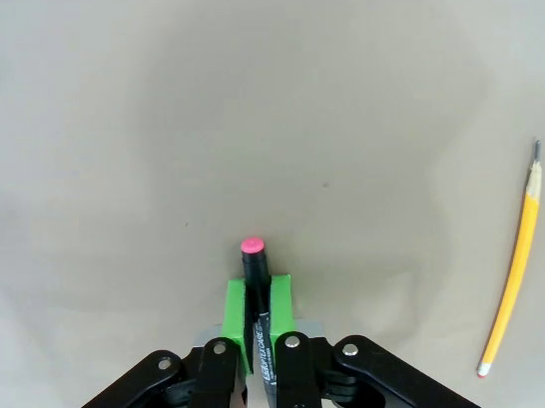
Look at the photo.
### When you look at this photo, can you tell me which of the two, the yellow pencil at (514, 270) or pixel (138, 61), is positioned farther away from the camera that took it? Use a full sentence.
Of the yellow pencil at (514, 270) and pixel (138, 61), the more distant from the viewpoint is the yellow pencil at (514, 270).

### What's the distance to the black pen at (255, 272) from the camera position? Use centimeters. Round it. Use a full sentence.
In camera coordinates, the black pen at (255, 272) has a depth of 14 cm.

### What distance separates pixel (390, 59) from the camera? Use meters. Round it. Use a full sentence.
Seen from the camera, pixel (390, 59) lies at a depth of 0.11 m.

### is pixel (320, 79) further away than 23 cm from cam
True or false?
false

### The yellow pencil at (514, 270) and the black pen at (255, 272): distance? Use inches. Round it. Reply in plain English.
Straight-line distance, the yellow pencil at (514, 270) to the black pen at (255, 272): 5 in.

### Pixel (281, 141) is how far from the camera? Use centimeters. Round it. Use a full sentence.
Along the camera's viewing axis, pixel (281, 141) is 13 cm out.

